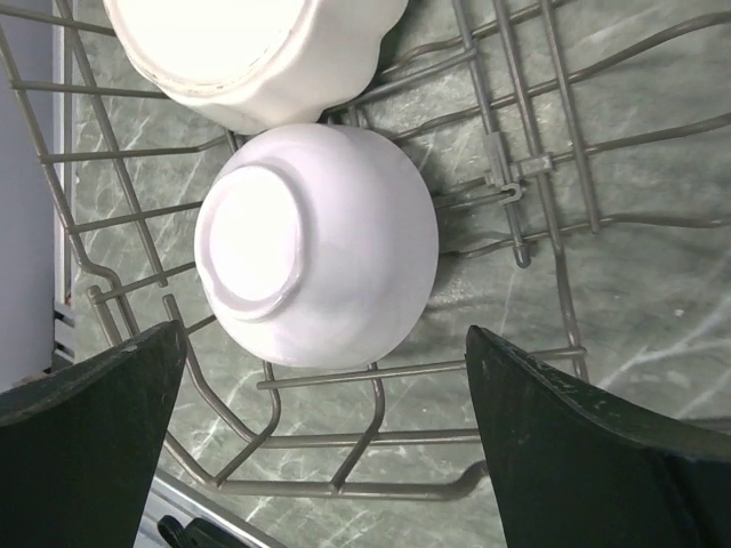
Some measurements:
Assuming the upside-down plain white bowl at 319,244 stays put, should the scalloped bowl at 251,47 be carried down or up in the picture to reach it?
Answer:
down
Horizontally speaking, would a leftward step take the gripper toward the scalloped bowl at 251,47?
Answer:
yes
